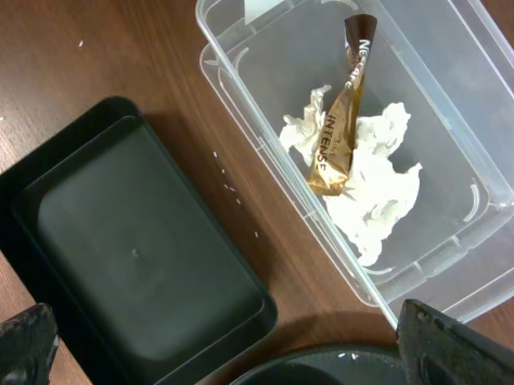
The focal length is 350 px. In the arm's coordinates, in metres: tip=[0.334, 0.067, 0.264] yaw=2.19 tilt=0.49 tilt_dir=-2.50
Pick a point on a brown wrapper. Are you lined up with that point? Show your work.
Brown wrapper: pixel (330, 169)
Where the gripper would land: (232, 235)
Error right in the image: about 0.093 m
Error up in the image: about 0.066 m
Image right, in the arm's axes = (cos(yaw), sin(yaw)) = (cos(2.19), sin(2.19)) = (-0.580, 0.814)
Image up, in the arm's axes = (-sin(yaw), cos(yaw)) = (-0.814, -0.580)
Move = error right * image right + error up * image up = 0.093 * (-0.580, 0.814) + 0.066 * (-0.814, -0.580) = (-0.108, 0.037) m
Goal = tip + move = (0.334, 0.067) + (-0.108, 0.037) = (0.226, 0.104) m
Distance to move = sqrt((-0.108)^2 + 0.037^2) = 0.114 m
Lined up (within 0.02 m)? 0.114 >= 0.02, so no
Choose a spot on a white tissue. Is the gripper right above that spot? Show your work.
White tissue: pixel (375, 201)
Where the gripper would land: (232, 235)
Error right in the image: about 0.139 m
Error up in the image: about 0.037 m
Image right, in the arm's axes = (cos(yaw), sin(yaw)) = (cos(2.19), sin(2.19)) = (-0.580, 0.814)
Image up, in the arm's axes = (-sin(yaw), cos(yaw)) = (-0.814, -0.580)
Move = error right * image right + error up * image up = 0.139 * (-0.580, 0.814) + 0.037 * (-0.814, -0.580) = (-0.111, 0.092) m
Goal = tip + move = (0.334, 0.067) + (-0.111, 0.092) = (0.223, 0.159) m
Distance to move = sqrt((-0.111)^2 + 0.092^2) = 0.144 m
Lined up (within 0.02 m)? 0.144 >= 0.02, so no
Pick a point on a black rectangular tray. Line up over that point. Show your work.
Black rectangular tray: pixel (119, 251)
Where the gripper would land: (232, 235)
Error right in the image: about -0.118 m
Error up in the image: about -0.017 m
Image right, in the arm's axes = (cos(yaw), sin(yaw)) = (cos(2.19), sin(2.19)) = (-0.580, 0.814)
Image up, in the arm's axes = (-sin(yaw), cos(yaw)) = (-0.814, -0.580)
Move = error right * image right + error up * image up = -0.118 * (-0.580, 0.814) + (-0.017) * (-0.814, -0.580) = (0.082, -0.086) m
Goal = tip + move = (0.334, 0.067) + (0.082, -0.086) = (0.416, -0.019) m
Distance to move = sqrt(0.082^2 + (-0.086)^2) = 0.119 m
Lined up already (within 0.02 m)? 0.119 >= 0.02, so no
